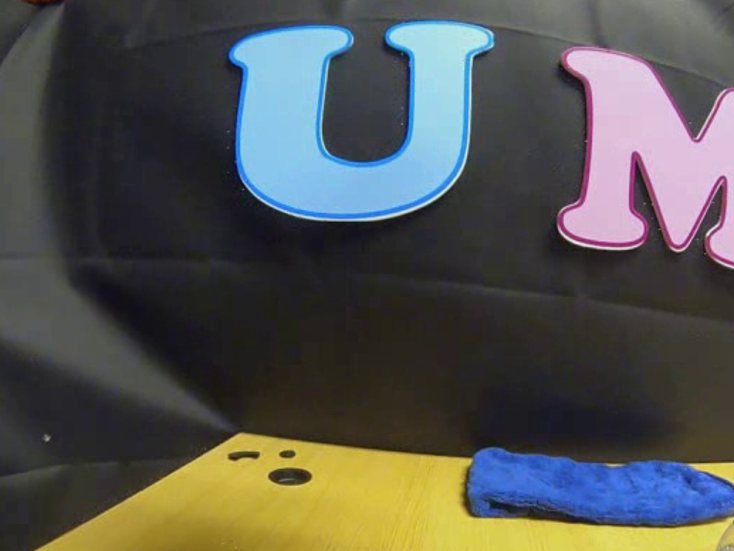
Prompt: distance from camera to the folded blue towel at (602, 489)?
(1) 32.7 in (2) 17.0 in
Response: (2)

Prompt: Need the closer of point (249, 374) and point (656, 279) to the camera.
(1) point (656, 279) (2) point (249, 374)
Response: (1)

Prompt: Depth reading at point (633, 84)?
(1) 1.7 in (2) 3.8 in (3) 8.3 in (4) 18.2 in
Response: (4)

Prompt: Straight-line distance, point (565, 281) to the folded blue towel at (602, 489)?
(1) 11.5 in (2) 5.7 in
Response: (1)

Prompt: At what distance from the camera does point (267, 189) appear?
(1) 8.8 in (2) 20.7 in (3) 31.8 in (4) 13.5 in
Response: (2)

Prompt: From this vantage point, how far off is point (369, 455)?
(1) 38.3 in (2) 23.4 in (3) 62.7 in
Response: (2)

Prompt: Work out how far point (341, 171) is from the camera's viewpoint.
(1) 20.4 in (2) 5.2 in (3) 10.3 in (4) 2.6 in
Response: (1)

